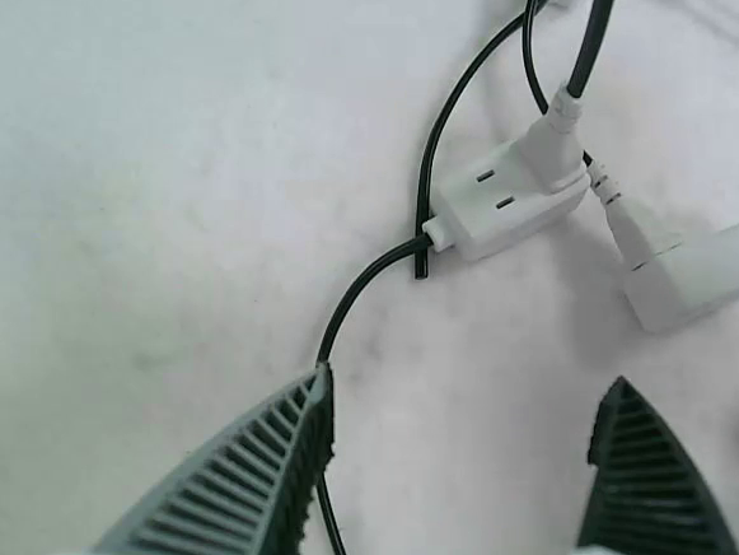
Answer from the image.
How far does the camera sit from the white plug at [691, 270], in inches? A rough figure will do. Maybe 7 in.
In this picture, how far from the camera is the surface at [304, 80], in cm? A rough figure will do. The surface at [304, 80] sits about 23 cm away.
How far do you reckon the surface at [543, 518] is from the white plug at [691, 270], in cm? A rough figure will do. ~9 cm
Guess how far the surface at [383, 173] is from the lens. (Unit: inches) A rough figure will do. About 9 in from the camera.
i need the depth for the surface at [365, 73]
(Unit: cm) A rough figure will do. About 23 cm.
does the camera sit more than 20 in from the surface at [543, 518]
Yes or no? no
